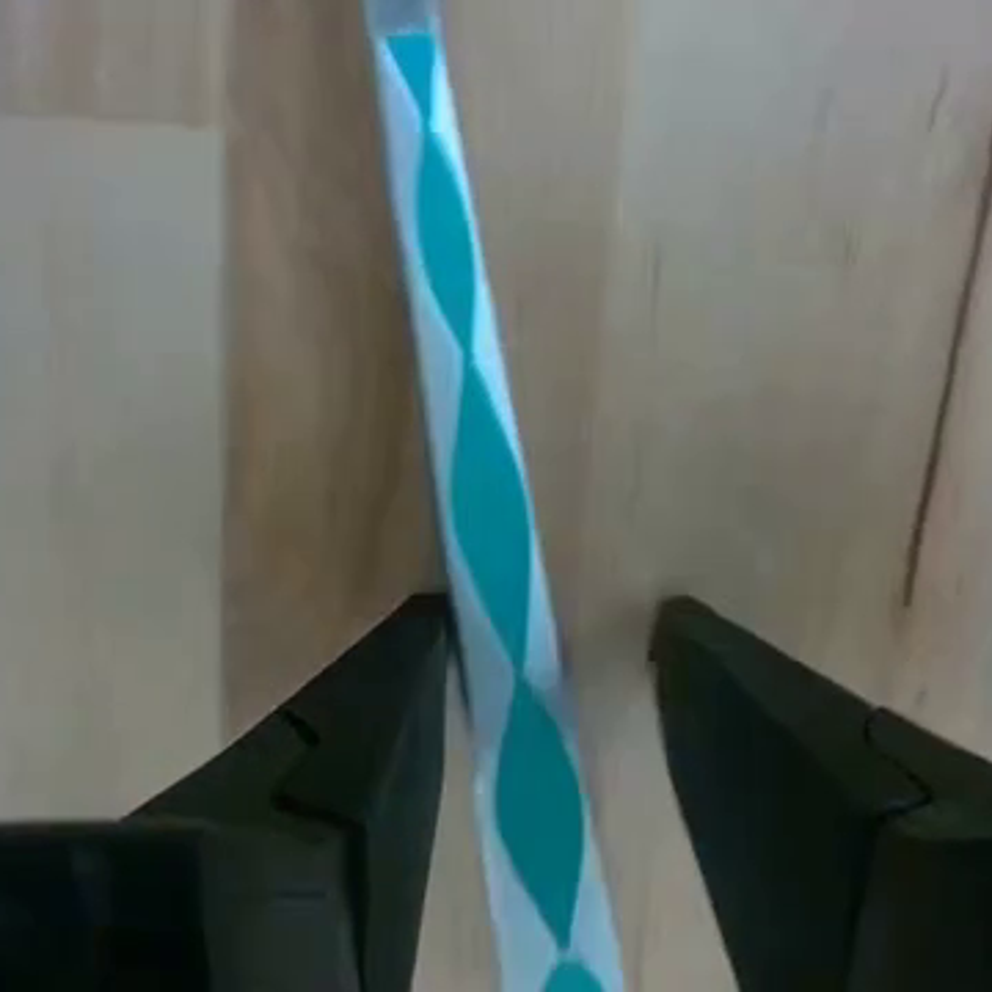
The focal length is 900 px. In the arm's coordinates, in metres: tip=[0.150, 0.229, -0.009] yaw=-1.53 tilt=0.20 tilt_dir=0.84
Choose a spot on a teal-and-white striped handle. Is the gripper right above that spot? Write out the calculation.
Teal-and-white striped handle: pixel (469, 414)
Where the gripper would land: (569, 647)
Offset right in the image ≈ -0.012 m
Offset up in the image ≈ 0.029 m
Image right, in the arm's axes = (cos(yaw), sin(yaw)) = (cos(-1.53), sin(-1.53)) = (0.041, -0.999)
Image up, in the arm's axes = (-sin(yaw), cos(yaw)) = (0.999, 0.041)
Move = offset right * image right + offset up * image up = -0.012 * (0.041, -0.999) + 0.029 * (0.999, 0.041) = (0.028, 0.013) m
Goal = tip + move = (0.150, 0.229) + (0.028, 0.013) = (0.178, 0.242) m
Length of the move = sqrt(0.028^2 + 0.013^2) = 0.031 m
Lined up (within 0.02 m)? 0.031 >= 0.02, so no
